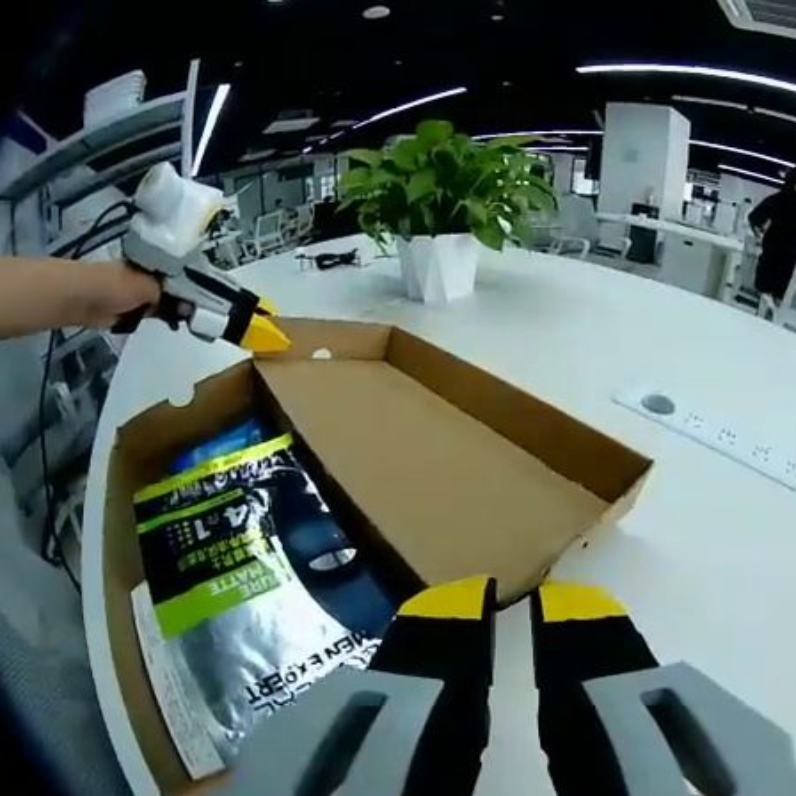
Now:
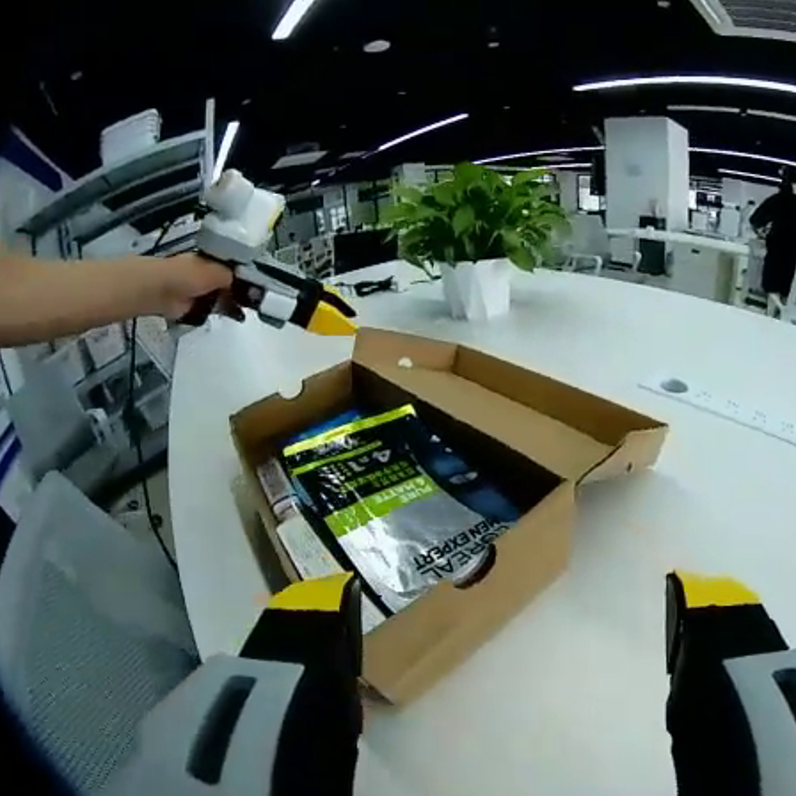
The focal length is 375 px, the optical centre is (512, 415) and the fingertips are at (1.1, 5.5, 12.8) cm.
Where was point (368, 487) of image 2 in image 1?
[206, 568]
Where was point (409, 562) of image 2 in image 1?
[240, 692]
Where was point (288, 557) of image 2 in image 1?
[139, 638]
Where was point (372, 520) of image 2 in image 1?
[204, 620]
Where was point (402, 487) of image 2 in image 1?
[246, 572]
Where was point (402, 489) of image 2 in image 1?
[246, 575]
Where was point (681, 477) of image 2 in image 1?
[655, 535]
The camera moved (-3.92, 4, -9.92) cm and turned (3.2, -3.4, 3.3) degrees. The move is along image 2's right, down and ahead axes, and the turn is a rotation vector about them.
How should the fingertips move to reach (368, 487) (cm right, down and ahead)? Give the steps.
Match in image 1: (206, 568)
Lens distortion: too large to triangulate
Estimated depth ~ 22.4 cm
Right of the camera ~ -9.2 cm
Down from the camera ~ 4.6 cm
From the fingertips = (right, down, depth) - fingertips = (-9.2, 4.6, 22.4) - (1.1, 5.5, 12.8) = (-10.3, -0.9, 9.6) cm
Between the fingers? no
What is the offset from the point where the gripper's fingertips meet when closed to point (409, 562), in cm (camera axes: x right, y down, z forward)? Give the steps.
Match in image 1: (240, 692)
Lens distortion: too large to triangulate
Estimated depth ~ 18.5 cm
Right of the camera ~ -5.5 cm
Down from the camera ~ 7.9 cm
From the fingertips = (right, down, depth) - fingertips = (-5.5, 7.9, 18.5) - (1.1, 5.5, 12.8) = (-6.6, 2.4, 5.7) cm
Between the fingers? no
